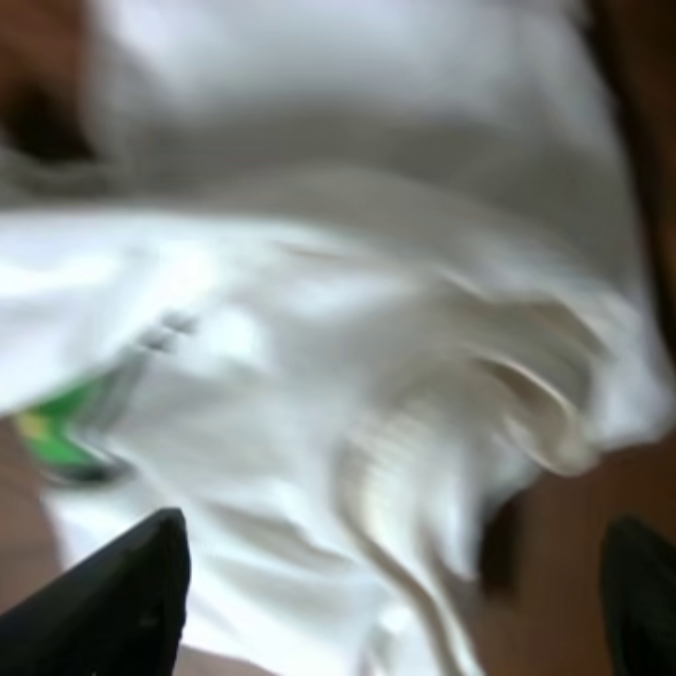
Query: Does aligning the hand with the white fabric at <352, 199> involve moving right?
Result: No
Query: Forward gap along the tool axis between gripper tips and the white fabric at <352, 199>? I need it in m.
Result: About 0.107m
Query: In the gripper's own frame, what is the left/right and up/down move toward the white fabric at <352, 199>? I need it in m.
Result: Left by 0.013m, up by 0.033m
